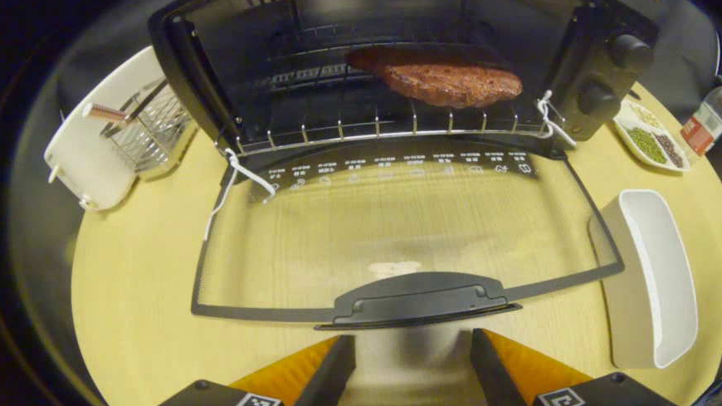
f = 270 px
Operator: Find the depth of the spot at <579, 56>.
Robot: Roughly 4.2 in.
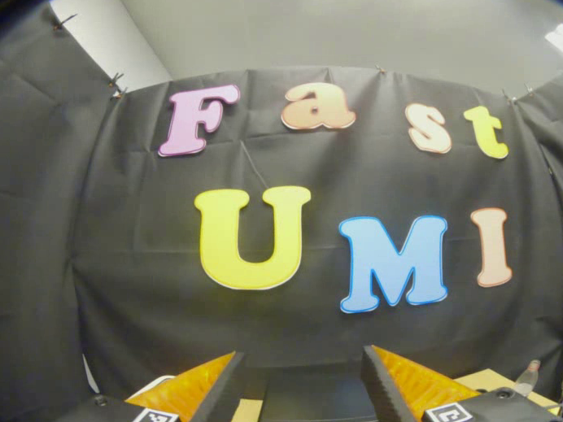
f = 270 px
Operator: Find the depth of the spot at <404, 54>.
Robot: Roughly 73.7 in.
